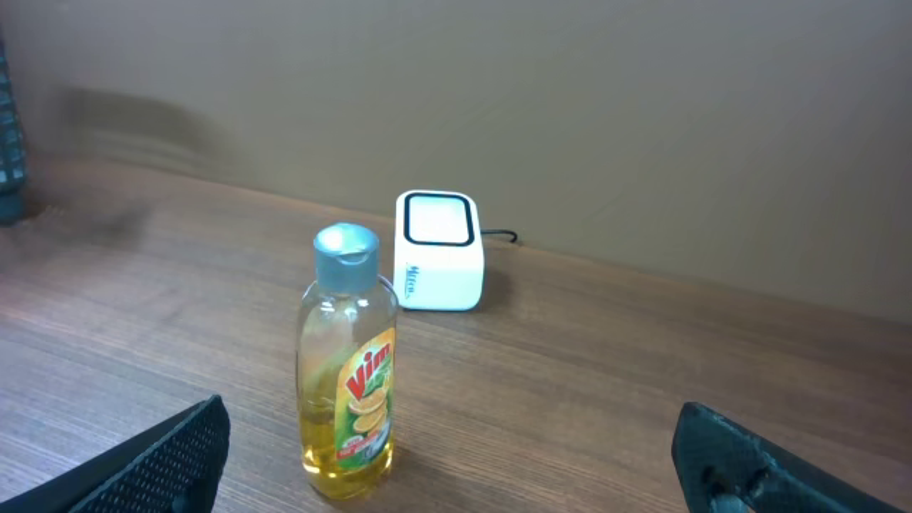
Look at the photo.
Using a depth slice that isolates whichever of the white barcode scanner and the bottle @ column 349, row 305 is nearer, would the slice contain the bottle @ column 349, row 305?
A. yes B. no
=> A.
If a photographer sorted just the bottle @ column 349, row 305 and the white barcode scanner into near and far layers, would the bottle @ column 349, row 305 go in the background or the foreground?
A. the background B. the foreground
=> B.
